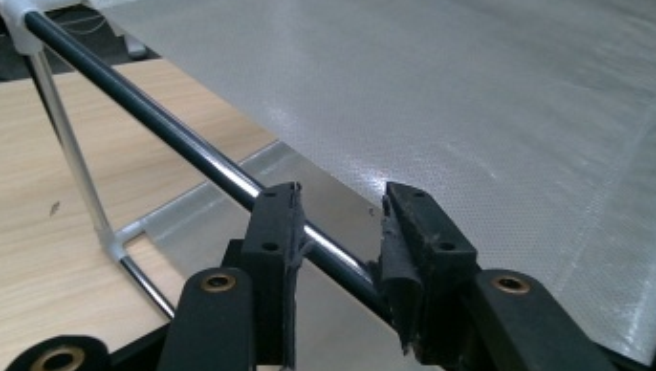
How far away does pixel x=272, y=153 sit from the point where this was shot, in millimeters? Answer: 414 millimeters
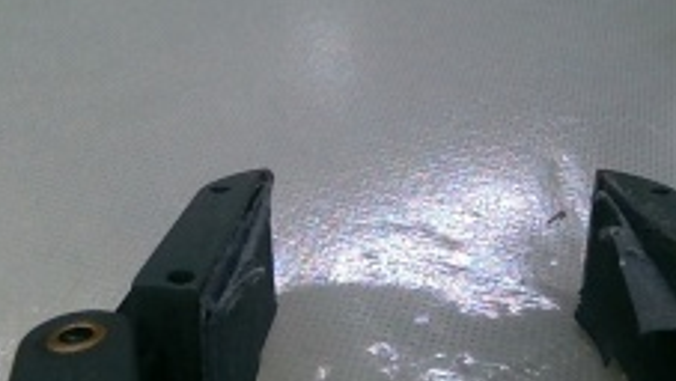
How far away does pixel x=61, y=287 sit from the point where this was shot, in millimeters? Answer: 111 millimeters
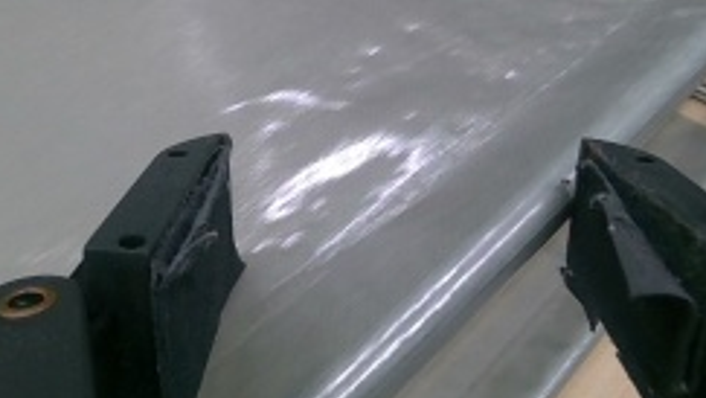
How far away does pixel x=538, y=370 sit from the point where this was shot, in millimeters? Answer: 290 millimeters
